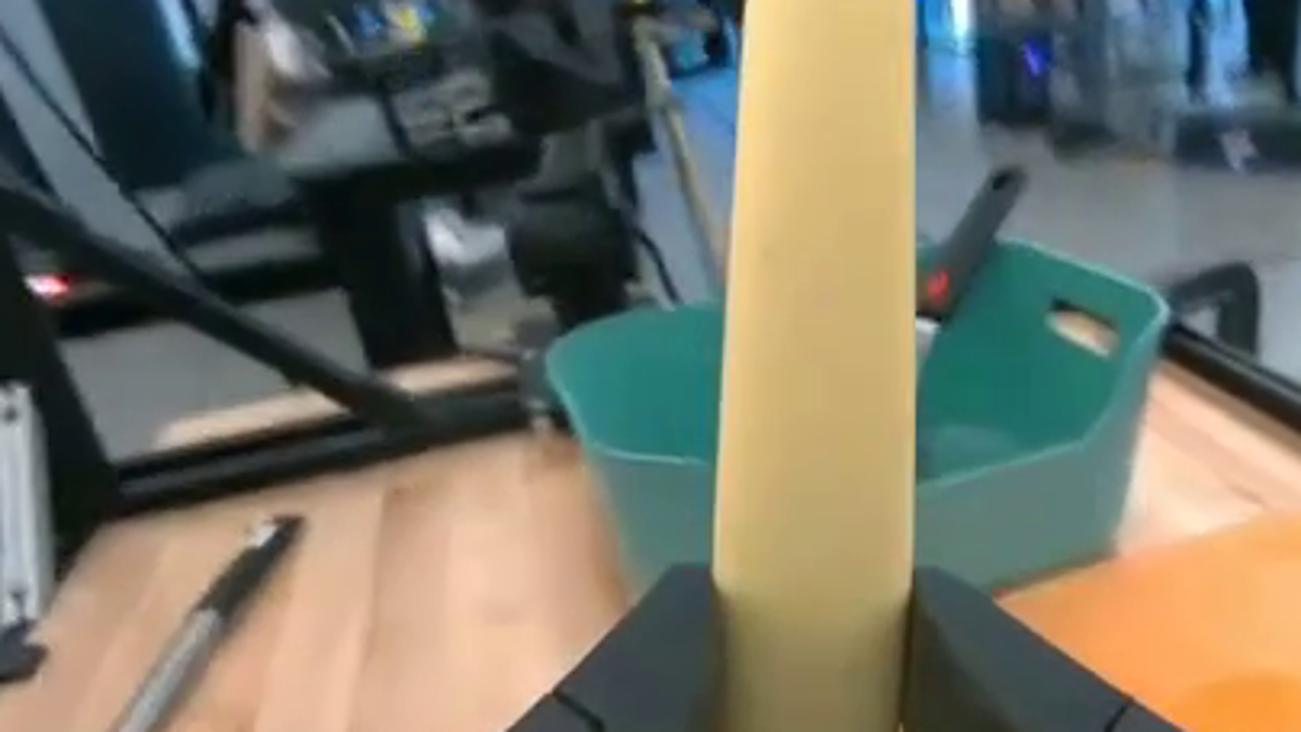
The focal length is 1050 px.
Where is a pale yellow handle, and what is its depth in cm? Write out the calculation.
Position in the image: (817, 367)
Endpoints: (728, 348), (914, 352)
Apparent span = sqrt((914 - 728)^2 + (352 - 348)^2) = 186 px
Real span ≈ 1.8 cm
Distance = focal length * real span / apparent span = 1050 * 1.8 / 186 = 10.2 cm
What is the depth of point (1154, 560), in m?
0.443
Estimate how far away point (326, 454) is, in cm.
72.0
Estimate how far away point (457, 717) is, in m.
0.468
